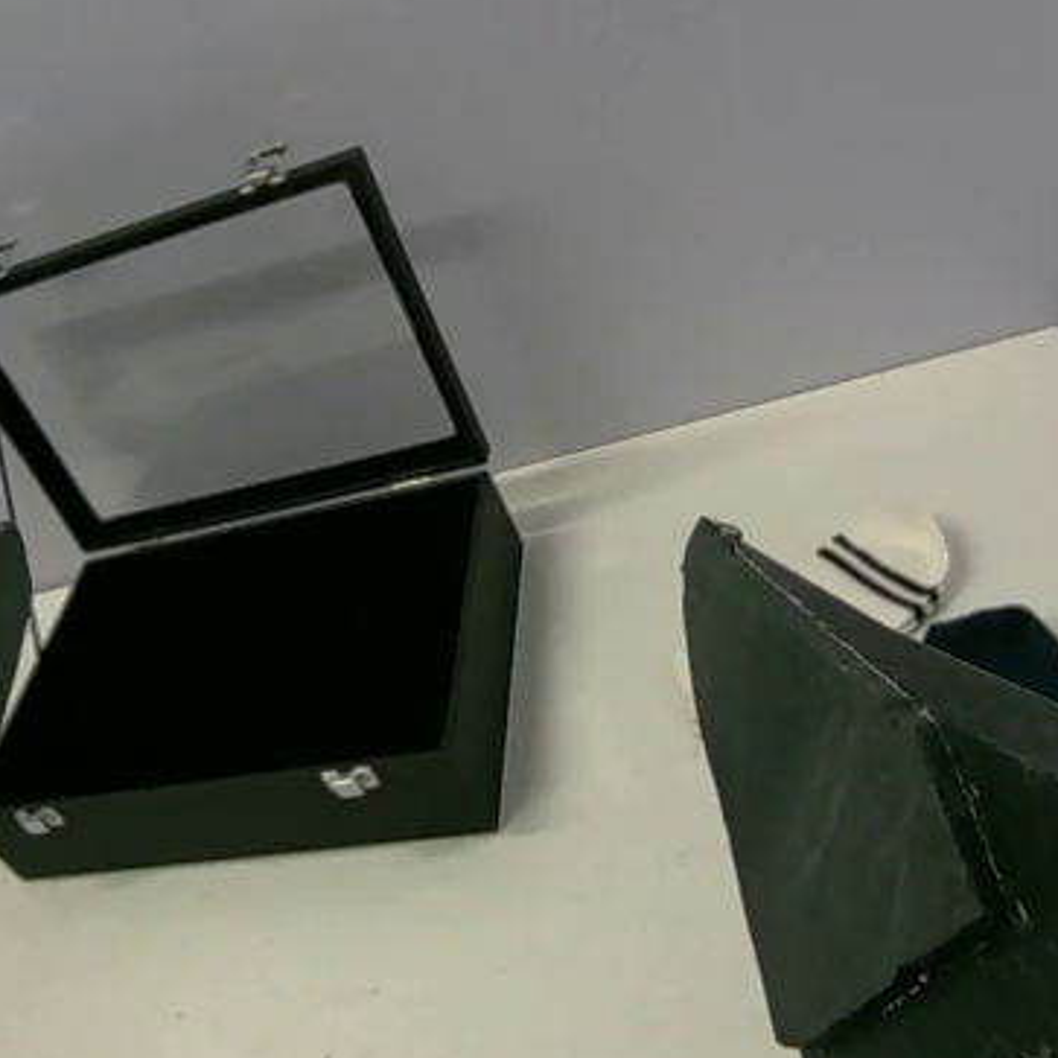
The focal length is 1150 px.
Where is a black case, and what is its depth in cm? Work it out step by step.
Position in the image: (272, 674)
Edge pixels: (202, 202), (265, 852)
Size in pixels = sqrt((265 - 202)^2 + (852 - 202)^2) = 653 px
True size ≈ 41.5 cm
Depth = focal length * true size / size in pixels = 1150 * 41.5 / 653 = 73.1 cm
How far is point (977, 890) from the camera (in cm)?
7.5
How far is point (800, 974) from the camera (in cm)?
10.7
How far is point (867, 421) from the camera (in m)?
0.796
